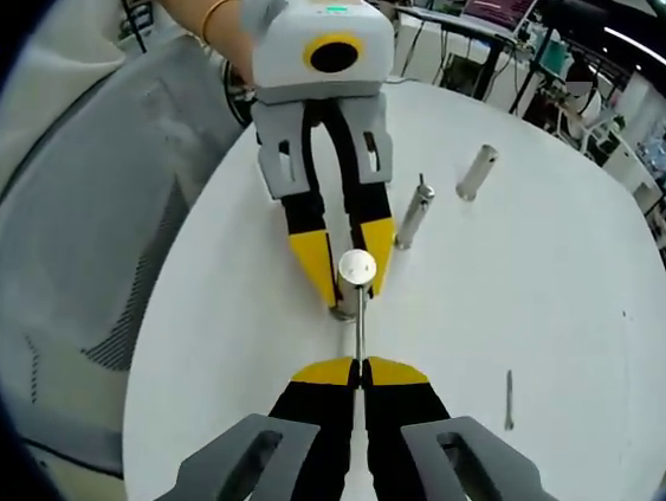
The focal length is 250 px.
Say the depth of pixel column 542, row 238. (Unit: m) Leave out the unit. 0.224
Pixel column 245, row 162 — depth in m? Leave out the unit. 0.253
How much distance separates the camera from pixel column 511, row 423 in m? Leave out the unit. 0.125
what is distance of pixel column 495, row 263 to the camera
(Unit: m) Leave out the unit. 0.203
